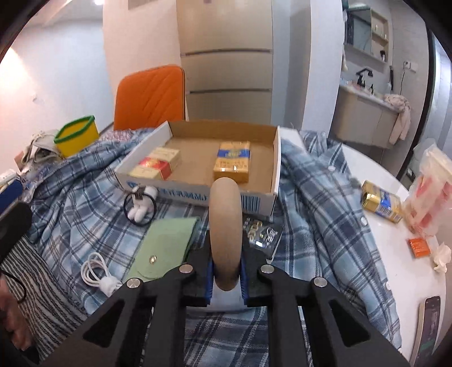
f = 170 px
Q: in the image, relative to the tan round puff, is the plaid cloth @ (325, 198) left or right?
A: right
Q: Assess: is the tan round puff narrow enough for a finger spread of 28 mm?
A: yes
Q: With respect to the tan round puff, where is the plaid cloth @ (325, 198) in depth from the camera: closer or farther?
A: farther
